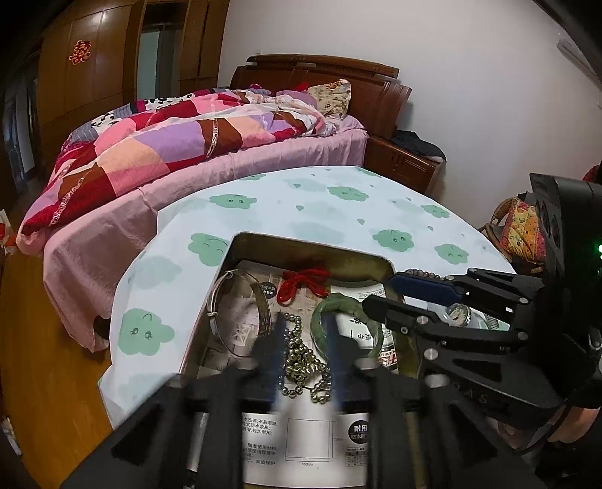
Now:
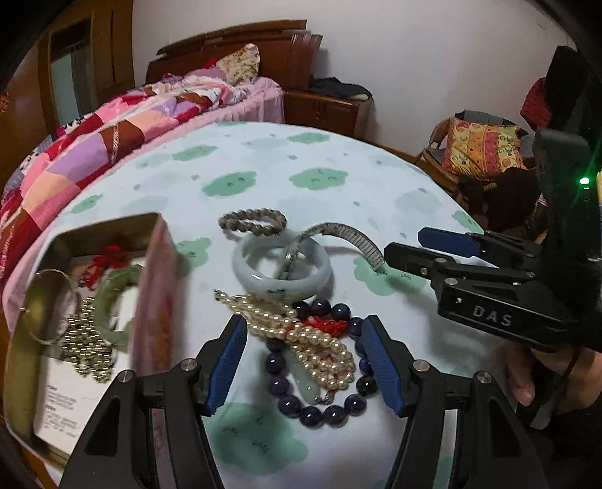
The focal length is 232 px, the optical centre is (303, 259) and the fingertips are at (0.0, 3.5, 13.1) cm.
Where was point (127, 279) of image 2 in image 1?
[339, 306]
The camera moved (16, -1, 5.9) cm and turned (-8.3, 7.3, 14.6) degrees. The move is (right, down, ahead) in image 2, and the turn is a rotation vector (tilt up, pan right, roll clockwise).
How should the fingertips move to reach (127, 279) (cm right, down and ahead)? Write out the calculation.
In image 1: (339, 306)
Lens distortion: too large to triangulate
Depth by eye ≈ 15.4 cm
Right of the camera ≈ -14.9 cm
Down from the camera ≈ 1.7 cm
Offset = (right, down, depth) − fingertips = (-14.9, 1.7, 15.4) − (0.0, 3.5, 13.1) = (-14.9, -1.8, 2.3) cm
Between the fingers? no
